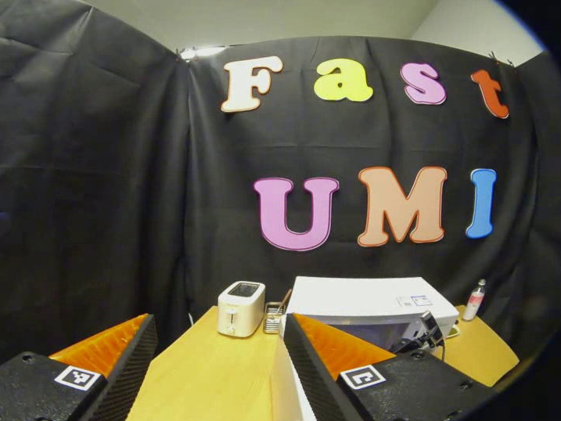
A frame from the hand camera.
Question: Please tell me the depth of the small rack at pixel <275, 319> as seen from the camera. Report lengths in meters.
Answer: roughly 0.753 m

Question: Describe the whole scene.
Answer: A pale wooden table stands in front of a black curtain decorated with large colourful letters. On the table are a white toaster, a small wire rack, a large white box-shaped appliance and a bottle. Two dark gripper fingers with orange parts reach in from the bottom of the view.

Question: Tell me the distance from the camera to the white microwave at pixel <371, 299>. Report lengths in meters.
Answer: roughly 0.537 m

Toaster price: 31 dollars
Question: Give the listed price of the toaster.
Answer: 31 dollars

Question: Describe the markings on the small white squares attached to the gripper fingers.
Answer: They have black-and-white square marker patterns, like printed tracking tags.

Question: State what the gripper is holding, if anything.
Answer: Nothing

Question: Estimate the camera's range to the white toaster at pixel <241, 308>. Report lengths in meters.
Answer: roughly 0.680 m

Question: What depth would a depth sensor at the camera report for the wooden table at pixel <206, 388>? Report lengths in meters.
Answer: roughly 0.431 m

